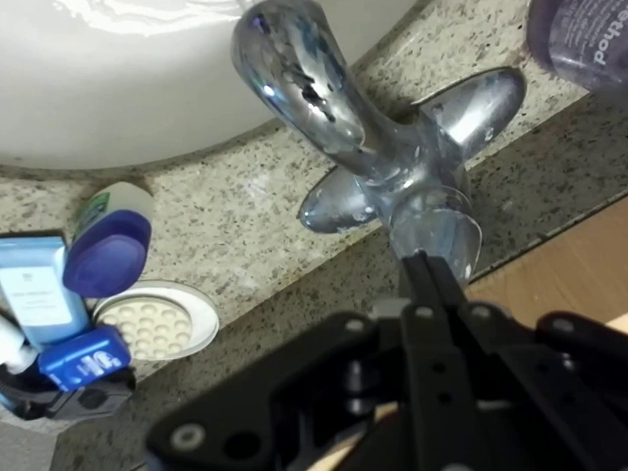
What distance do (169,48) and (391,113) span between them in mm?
134

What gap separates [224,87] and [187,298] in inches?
6.11

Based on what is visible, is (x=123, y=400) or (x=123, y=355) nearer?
(x=123, y=355)

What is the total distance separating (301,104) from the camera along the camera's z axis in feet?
0.64

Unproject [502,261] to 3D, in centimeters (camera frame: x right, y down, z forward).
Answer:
(10.7, 1.5, 28.0)

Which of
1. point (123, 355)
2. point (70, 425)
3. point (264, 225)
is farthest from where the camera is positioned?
point (70, 425)

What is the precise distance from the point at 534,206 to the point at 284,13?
0.18m

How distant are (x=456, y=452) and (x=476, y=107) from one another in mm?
244

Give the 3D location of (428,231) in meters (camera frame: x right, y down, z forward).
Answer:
(0.055, -0.002, 0.239)

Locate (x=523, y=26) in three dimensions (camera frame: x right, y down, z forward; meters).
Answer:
(0.113, -0.113, 0.265)

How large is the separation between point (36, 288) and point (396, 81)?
25.7 centimetres

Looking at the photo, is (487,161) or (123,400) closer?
(487,161)

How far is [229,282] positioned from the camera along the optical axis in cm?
36.7

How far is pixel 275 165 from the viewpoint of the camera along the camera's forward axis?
0.991 ft

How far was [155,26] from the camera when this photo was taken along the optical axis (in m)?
0.29

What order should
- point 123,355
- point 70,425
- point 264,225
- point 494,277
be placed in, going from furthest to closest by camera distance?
point 70,425, point 123,355, point 264,225, point 494,277

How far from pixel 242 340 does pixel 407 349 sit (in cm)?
29.2

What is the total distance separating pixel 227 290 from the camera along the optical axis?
37.3 centimetres

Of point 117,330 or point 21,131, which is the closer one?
point 21,131

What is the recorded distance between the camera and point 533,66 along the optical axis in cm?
28.3

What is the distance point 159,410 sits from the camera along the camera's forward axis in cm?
39.9

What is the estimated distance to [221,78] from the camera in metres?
0.29

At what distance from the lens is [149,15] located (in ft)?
0.93
